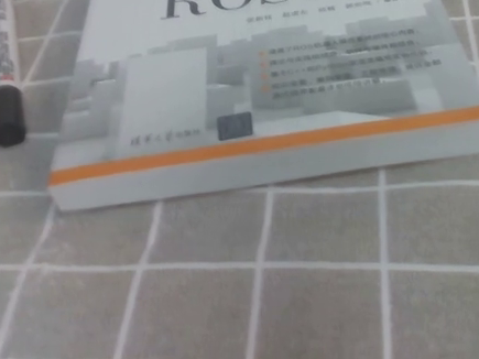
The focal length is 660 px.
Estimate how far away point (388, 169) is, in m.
0.29
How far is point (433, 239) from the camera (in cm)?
25.8
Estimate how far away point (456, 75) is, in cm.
29.3
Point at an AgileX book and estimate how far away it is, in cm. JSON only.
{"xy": [269, 42], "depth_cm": 32.6}
